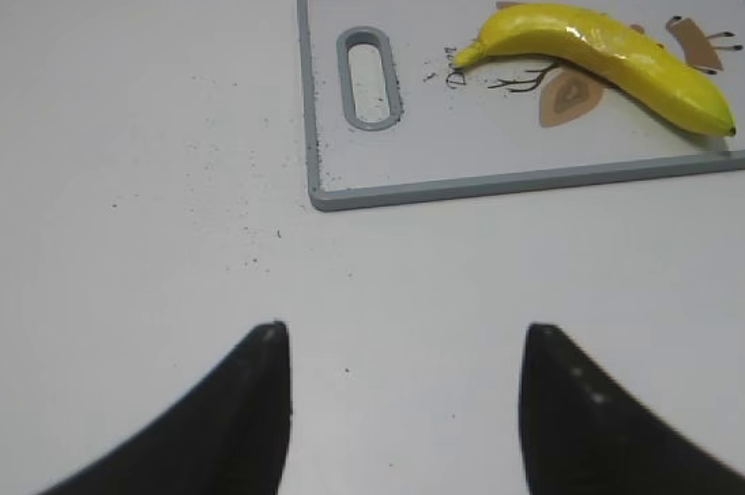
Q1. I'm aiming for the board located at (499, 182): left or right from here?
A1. right

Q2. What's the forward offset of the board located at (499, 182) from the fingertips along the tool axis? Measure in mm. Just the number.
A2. 295

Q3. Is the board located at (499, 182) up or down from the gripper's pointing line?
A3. down

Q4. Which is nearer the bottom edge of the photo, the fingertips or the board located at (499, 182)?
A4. the fingertips

